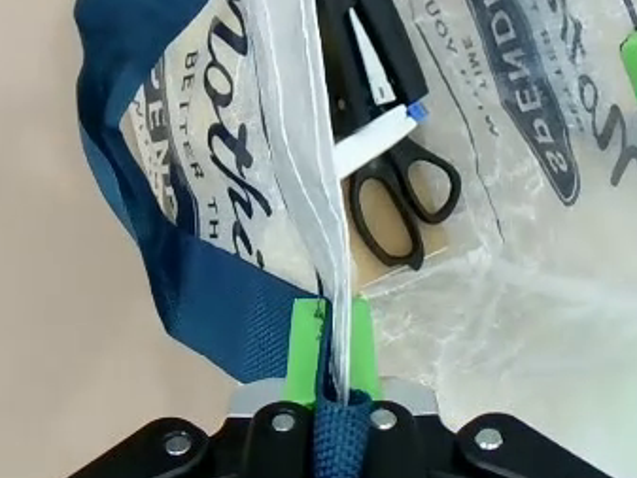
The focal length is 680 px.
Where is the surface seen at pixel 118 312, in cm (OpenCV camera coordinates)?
(-11.9, 4.4, 39.1)

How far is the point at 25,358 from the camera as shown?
38.1 cm

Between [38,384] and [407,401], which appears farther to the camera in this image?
[38,384]

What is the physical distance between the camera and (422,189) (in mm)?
372

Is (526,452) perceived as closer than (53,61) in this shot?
Yes

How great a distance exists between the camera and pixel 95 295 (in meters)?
0.387

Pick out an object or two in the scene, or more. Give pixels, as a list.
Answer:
- navy handle (186,4)

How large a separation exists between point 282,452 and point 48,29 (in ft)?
1.117

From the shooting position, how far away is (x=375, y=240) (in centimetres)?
37.0

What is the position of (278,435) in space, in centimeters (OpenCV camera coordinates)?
(-0.7, 3.3, 11.0)

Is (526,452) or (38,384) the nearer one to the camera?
(526,452)

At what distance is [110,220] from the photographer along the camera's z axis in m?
0.386

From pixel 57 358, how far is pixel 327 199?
0.304 metres

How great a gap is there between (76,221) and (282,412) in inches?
11.77

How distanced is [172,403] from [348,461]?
31.1 cm

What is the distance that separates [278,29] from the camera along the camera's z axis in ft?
0.453

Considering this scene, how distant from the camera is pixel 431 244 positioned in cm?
37.8

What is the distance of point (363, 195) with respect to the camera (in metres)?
0.369
